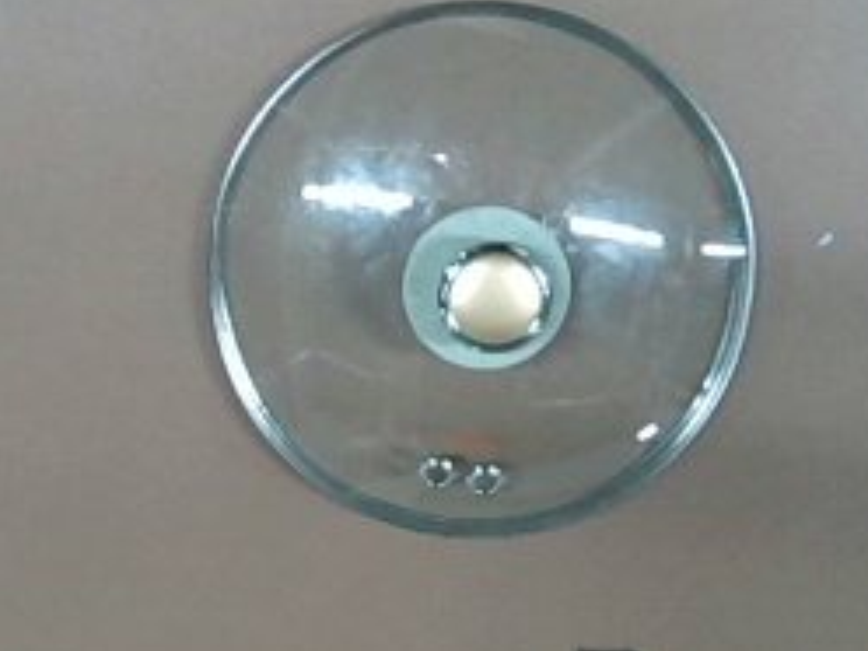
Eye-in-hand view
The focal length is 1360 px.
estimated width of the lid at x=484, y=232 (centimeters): 24
